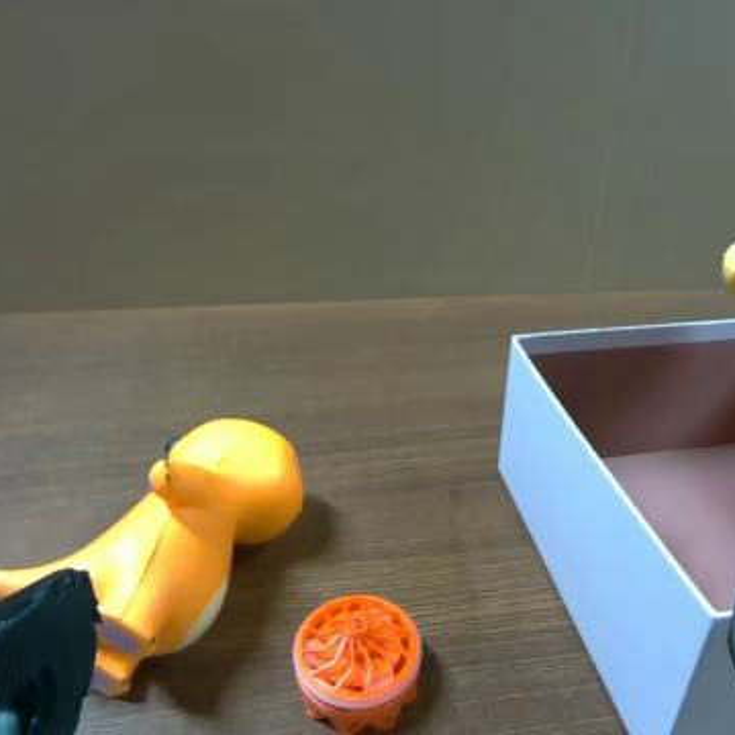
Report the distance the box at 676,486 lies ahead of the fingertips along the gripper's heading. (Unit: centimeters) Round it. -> approx. 25 centimeters
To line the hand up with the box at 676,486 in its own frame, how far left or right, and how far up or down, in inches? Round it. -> right 6 inches; down 7 inches
